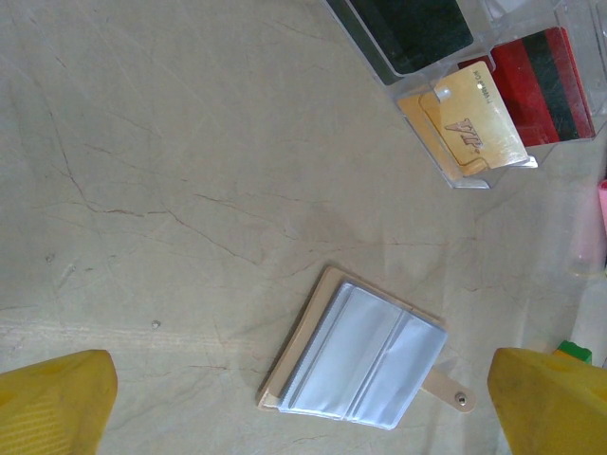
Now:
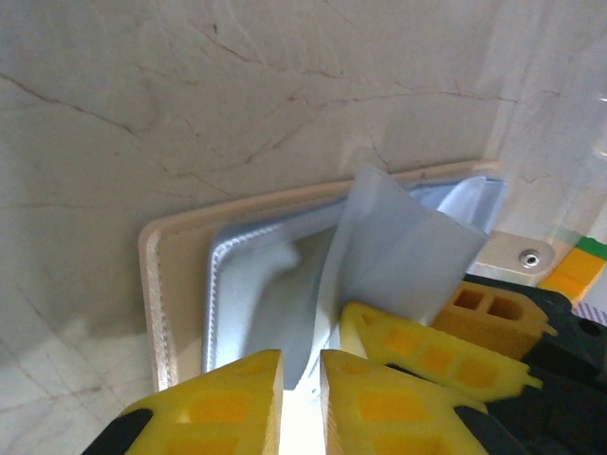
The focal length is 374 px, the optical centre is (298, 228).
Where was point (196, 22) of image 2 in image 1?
[279, 229]
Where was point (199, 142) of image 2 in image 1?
[276, 267]
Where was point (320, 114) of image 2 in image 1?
[323, 256]
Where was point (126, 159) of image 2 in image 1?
[252, 273]
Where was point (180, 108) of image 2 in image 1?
[271, 256]
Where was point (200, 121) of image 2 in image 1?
[277, 260]
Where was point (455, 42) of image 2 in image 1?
[389, 222]
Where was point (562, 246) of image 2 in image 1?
[539, 346]
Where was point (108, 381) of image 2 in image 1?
[229, 366]
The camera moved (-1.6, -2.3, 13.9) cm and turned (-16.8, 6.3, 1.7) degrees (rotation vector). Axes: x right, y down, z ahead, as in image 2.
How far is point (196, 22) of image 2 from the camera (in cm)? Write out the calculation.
Same point in image 1: (279, 229)
Lens distortion: small
With the camera's turn undone = (279, 229) rotated by (16.8, -6.3, -1.7) degrees = (234, 117)
Parallax in y = 117 - 22 = 95 px
Pixels from centre = 117 - 228 = -111 px
Depth = (focal length * move down - pixels from centre * move ahead) / parallax = (374 * (-2.3) - (-111) * 13.9) / 95 = (-860.2 - (-1542.9)) / 95 = 682.7 / 95 = 7.2 cm
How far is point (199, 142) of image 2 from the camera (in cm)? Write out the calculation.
Same point in image 1: (276, 267)
Lens distortion: small
With the camera's turn undone = (276, 267) rotated by (16.8, -6.3, -1.7) degrees = (233, 157)
Parallax in x = 233 - 199 = 34 px
Pixels from centre = 233 - 298 = -65 px
Depth = (focal length * move right - pixels from centre * move ahead) / parallax = (374 * (-1.6) - (-65) * 13.9) / 34 = (-598.4 - (-903.5)) / 34 = 305.1 / 34 = 9.0 cm
